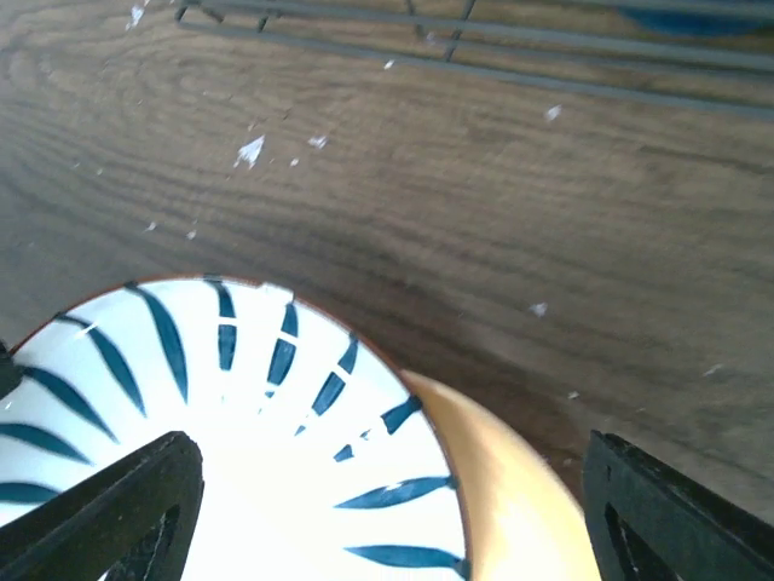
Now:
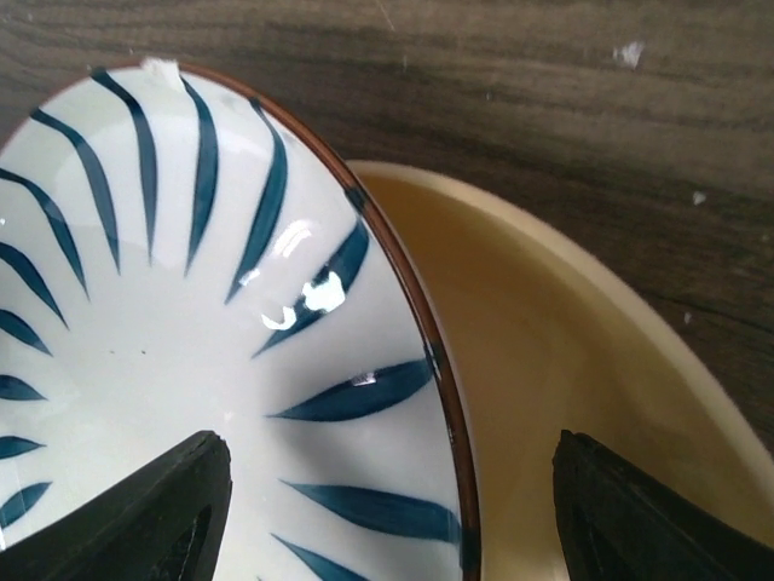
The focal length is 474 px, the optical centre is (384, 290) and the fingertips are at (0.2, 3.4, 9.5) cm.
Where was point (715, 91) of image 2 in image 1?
[580, 338]
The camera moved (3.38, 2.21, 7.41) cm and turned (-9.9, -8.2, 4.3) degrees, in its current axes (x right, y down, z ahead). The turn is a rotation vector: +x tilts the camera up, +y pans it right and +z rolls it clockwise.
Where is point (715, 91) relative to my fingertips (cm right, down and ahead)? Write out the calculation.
In image 1: (580, 338)
Lens distortion: small
Corrected for the turn = (580, 338) rotated by (9.9, 8.2, -4.3) degrees = (665, 238)
Parallax in y = 238 - 91 = 147 px
Pixels from centre = 238 - 290 = -52 px
Depth = (focal length * move down - pixels from centre * move ahead) / parallax = (474 * 2.21 - (-52) * 7.41) / 147 = (1047.54 - (-385.32)) / 147 = 1432.86 / 147 = 9.7 cm
Right of the camera = (x - centre x) * depth / focal length = (715 - 384) * 9.7 / 474 = 6.8 cm
Down from the camera = (y - centre y) * depth / focal length = (91 - 290) * 9.7 / 474 = -4.1 cm
Offset = (right, down, depth) - fingertips = (6.8, -4.1, 9.7) - (0.2, 3.4, 9.5) = (6.6, -7.5, 0.2) cm
Between the fingers? no
